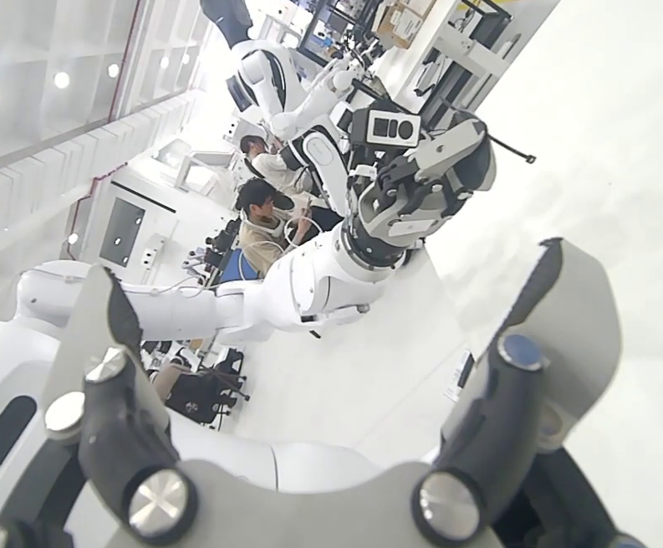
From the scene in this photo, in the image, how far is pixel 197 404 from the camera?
10.630 feet

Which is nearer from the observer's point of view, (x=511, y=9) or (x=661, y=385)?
(x=661, y=385)

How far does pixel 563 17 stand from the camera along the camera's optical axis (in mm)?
452

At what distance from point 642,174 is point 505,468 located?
0.333 metres

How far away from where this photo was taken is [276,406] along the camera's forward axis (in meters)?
3.013

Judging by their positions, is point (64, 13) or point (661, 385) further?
point (64, 13)

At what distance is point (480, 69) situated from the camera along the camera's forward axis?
1630mm

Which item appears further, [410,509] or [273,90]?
[273,90]

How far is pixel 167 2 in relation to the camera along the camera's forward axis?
423.7 centimetres

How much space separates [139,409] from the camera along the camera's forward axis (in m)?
0.078

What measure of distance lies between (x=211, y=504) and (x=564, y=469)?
7.1 cm

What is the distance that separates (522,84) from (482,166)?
1.131 feet

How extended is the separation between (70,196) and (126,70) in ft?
5.434

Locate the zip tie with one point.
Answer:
[516,151]

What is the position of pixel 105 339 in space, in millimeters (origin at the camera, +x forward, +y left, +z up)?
(89, 53, -15)

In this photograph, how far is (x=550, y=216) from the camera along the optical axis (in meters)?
0.365

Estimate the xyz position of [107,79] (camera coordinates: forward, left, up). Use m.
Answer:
(4.285, 2.680, 2.355)

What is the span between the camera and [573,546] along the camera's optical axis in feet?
0.245
